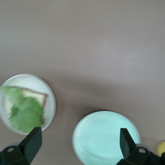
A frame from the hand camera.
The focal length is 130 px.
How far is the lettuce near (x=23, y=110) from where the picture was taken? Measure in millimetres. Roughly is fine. Roughly 431 millimetres
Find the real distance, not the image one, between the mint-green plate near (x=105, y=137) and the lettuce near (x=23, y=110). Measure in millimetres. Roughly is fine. Roughly 275 millimetres
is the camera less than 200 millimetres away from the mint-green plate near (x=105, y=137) No
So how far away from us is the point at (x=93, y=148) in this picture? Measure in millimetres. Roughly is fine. Roughly 427 millimetres
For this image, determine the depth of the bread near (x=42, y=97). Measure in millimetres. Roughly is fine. Roughly 433 millimetres
